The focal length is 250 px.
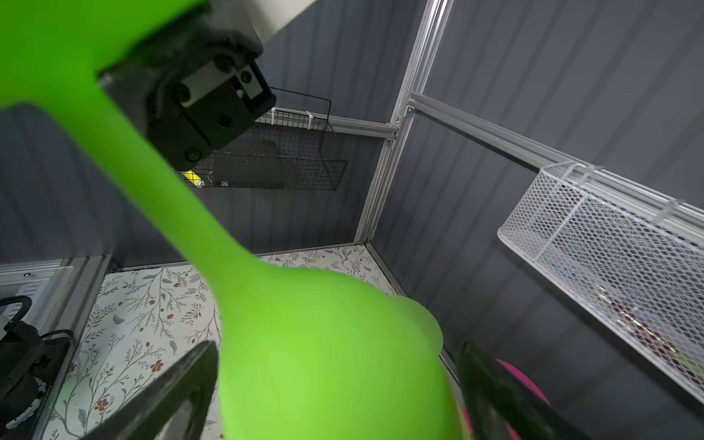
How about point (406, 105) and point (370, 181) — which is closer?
point (406, 105)

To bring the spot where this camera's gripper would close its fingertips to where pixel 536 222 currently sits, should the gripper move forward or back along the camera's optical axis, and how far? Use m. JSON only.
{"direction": "forward", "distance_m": 0.236}

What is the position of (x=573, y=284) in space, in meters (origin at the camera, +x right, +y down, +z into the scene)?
(0.293, 0.082, 0.307)

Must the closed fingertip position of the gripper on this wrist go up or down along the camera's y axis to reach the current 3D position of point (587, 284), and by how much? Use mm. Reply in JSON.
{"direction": "down", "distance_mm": 31}

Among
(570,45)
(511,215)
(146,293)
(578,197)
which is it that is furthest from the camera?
(146,293)

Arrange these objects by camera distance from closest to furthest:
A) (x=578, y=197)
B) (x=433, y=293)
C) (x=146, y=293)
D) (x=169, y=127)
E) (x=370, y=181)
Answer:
(x=169, y=127), (x=578, y=197), (x=146, y=293), (x=433, y=293), (x=370, y=181)

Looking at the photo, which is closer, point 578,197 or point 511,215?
point 578,197

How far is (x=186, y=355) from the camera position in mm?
84

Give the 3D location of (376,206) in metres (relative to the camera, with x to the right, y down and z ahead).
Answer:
(0.129, -0.027, 0.854)

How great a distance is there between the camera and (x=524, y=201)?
34.5cm

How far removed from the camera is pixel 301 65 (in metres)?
0.55

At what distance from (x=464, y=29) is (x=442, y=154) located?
0.838ft

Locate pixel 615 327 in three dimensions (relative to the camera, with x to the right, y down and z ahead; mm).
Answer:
(301, 115, 267)

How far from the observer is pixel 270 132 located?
0.59 m

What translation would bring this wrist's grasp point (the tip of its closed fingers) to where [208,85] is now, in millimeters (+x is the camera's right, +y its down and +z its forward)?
(-57, -104, 16)

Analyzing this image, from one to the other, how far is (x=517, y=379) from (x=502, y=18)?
631 millimetres

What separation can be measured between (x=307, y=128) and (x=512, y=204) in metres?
0.48

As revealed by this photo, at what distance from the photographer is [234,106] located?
0.420 feet

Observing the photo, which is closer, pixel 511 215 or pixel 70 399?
pixel 511 215

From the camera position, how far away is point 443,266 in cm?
63.1

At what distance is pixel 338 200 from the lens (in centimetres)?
80.8

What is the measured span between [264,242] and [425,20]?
71.1 cm

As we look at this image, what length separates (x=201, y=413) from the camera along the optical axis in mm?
83

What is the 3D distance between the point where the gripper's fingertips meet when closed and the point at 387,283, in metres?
0.69

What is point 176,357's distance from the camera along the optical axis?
46.9 centimetres

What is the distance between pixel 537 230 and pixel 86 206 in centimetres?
84.7

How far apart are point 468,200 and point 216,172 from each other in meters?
0.54
